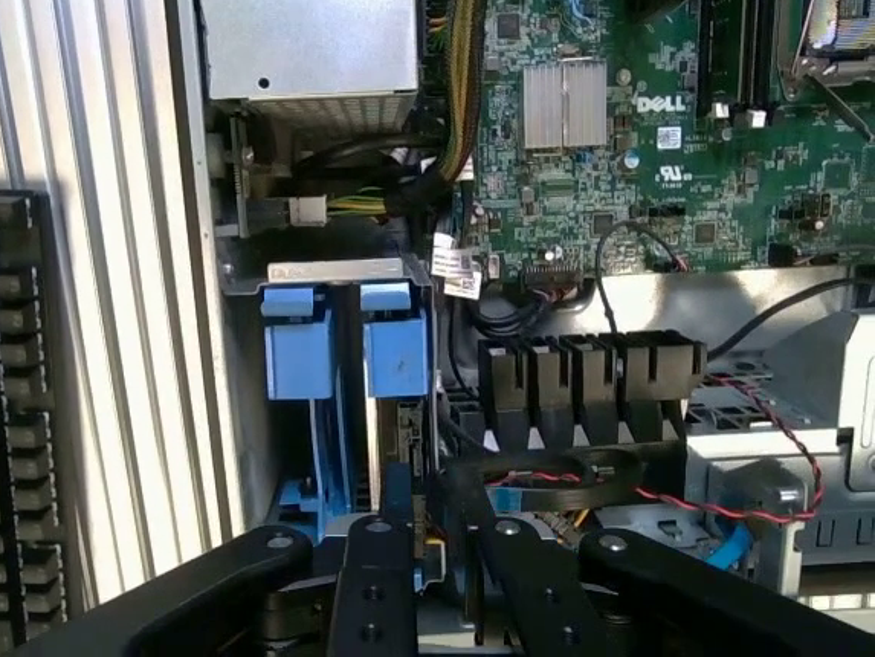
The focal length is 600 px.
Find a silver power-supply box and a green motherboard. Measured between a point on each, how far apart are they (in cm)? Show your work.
Silver power-supply box: pixel (310, 14), depth ≈ 17.6 cm
Green motherboard: pixel (733, 191), depth ≈ 33.4 cm
Offset across the image ≈ 21.9 cm
Depth offset = 33.4 - 17.6 = 15.8 cm
Total distance = √(offset across the image² + depth offset²) = √(21.9² + 15.8²) = 27.0 cm
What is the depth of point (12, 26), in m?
0.334
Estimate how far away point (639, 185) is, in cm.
33.3
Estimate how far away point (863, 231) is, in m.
0.340
